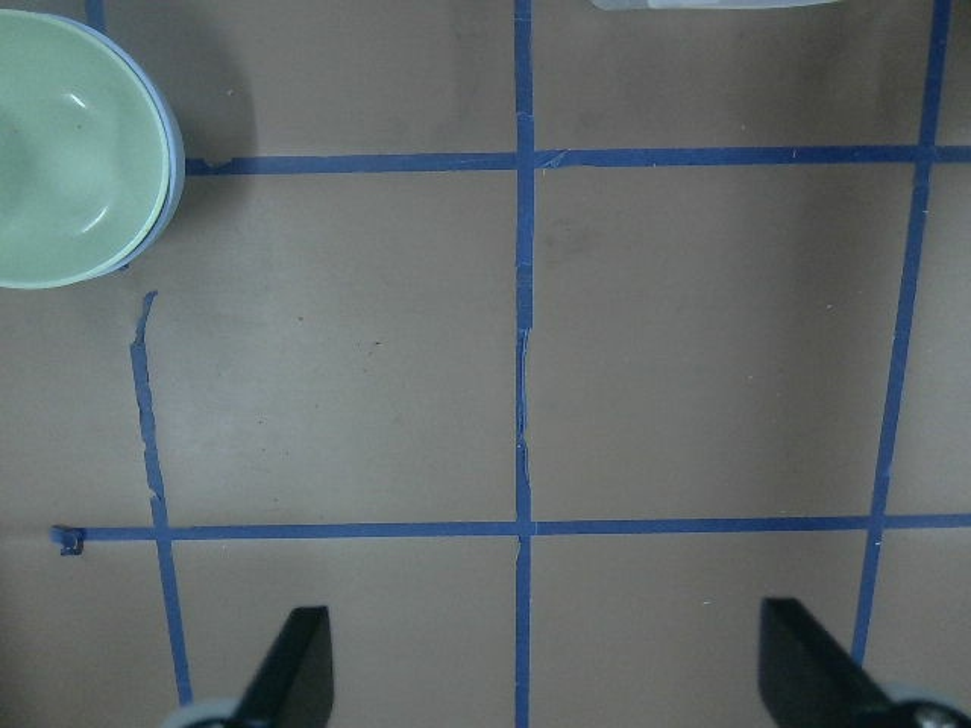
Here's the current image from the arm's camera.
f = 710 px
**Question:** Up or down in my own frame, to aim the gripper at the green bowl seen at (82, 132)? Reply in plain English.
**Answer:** For pointing at the green bowl seen at (82, 132), the required vertical shift in the gripper's own frame is up.

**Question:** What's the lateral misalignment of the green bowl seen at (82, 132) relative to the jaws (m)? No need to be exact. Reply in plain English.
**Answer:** The horizontal offset in the image from the tool tip to the green bowl seen at (82, 132) is 0.25 meters left.

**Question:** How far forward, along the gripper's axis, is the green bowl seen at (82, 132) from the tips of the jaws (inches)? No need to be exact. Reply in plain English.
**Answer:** The green bowl seen at (82, 132) lies ahead of the gripper tips, along the gripper axis, by 10 inches.

